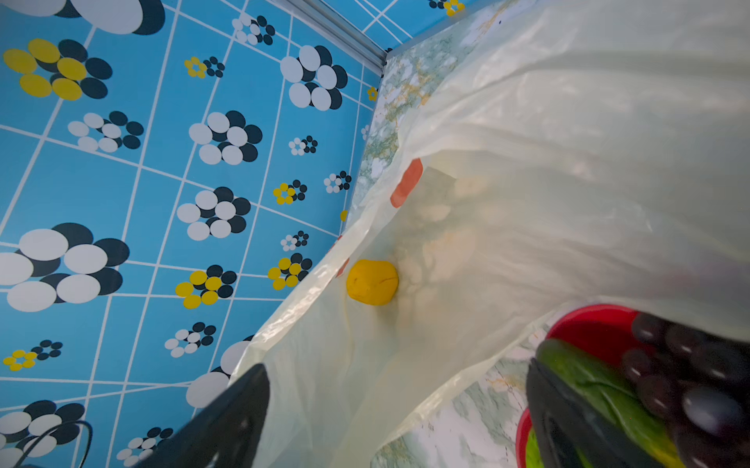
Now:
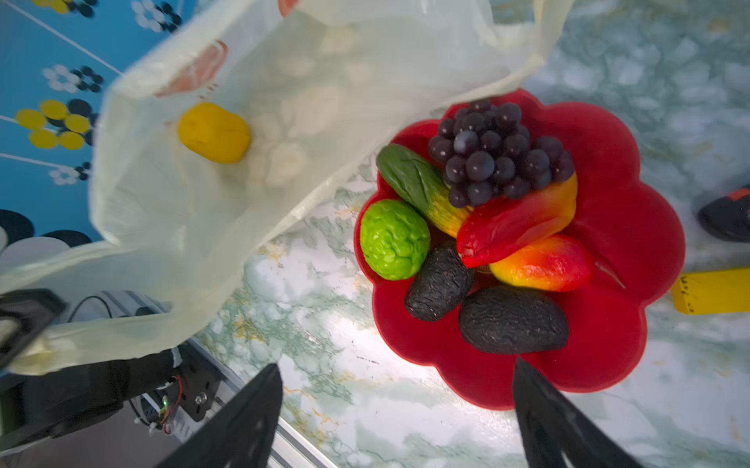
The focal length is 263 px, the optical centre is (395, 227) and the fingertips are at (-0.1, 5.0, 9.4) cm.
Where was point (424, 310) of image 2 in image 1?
out of view
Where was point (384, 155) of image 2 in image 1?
[549, 367]
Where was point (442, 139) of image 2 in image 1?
[652, 370]
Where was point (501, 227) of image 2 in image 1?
out of view
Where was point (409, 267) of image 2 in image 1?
out of view
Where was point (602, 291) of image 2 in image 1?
out of view
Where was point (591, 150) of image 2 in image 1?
out of view
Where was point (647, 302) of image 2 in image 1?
out of view
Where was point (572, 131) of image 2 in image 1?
out of view
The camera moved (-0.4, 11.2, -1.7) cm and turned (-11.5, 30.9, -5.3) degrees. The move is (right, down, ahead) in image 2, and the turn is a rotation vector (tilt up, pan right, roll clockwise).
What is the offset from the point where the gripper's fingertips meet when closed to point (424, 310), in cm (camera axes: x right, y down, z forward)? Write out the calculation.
Match in image 1: out of view, so can't triangulate
Depth ≈ 23.6 cm
Right of the camera ≈ 2.6 cm
Down from the camera ≈ 7.0 cm
Offset = (right, down, depth) - fingertips = (2.6, 7.0, 23.6) - (-0.1, 5.0, 9.4) = (2.7, 2.0, 14.2) cm
Would closing now pinch that exact spot? no
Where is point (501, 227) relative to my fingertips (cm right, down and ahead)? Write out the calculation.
Match in image 1: out of view, so can't triangulate
Depth ≈ 19.6 cm
Right of the camera = (x - centre x) · depth / focal length = (501 - 395) · 19.6 / 263 = 7.9 cm
Down from the camera = (y - centre y) · depth / focal length = (227 - 227) · 19.6 / 263 = 0.0 cm
Offset = (right, down, depth) - fingertips = (7.9, 0.0, 19.6) - (-0.1, 5.0, 9.4) = (8.0, -5.0, 10.2) cm
Would closing now pinch that exact spot? no
